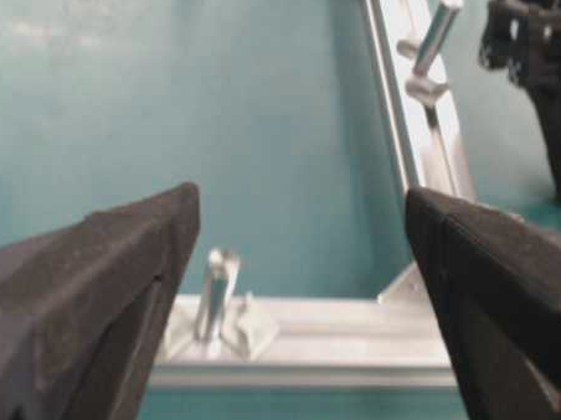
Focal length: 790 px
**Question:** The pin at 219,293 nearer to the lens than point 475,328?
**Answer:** no

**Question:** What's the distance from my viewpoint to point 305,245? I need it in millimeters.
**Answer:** 411

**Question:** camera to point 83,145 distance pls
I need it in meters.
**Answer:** 0.419

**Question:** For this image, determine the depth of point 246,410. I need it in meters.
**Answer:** 0.352

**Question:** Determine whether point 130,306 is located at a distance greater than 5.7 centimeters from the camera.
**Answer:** yes

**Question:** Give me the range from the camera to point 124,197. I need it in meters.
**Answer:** 0.405

